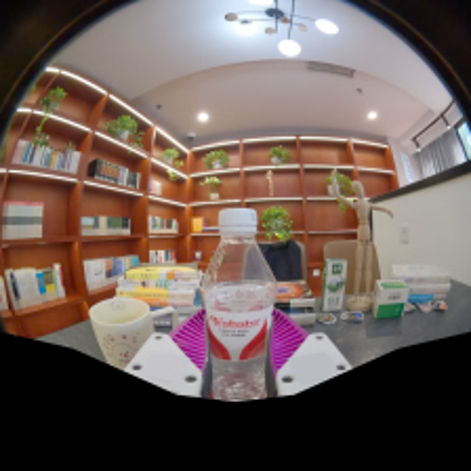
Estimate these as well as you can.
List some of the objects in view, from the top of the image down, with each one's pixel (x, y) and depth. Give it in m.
- green potted plant: [123, 127]; 1.228 m
- green potted plant: [278, 154]; 2.168 m
- green potted plant: [171, 156]; 2.117 m
- green potted plant: [217, 158]; 2.352 m
- green potted plant: [213, 183]; 2.435 m
- green potted plant: [343, 183]; 1.949 m
- wooden mannequin figure: [362, 207]; 0.368 m
- green potted plant: [276, 221]; 2.182 m
- black office chair: [287, 259]; 0.979 m
- green white box: [335, 270]; 0.391 m
- white mug: [123, 326]; 0.148 m

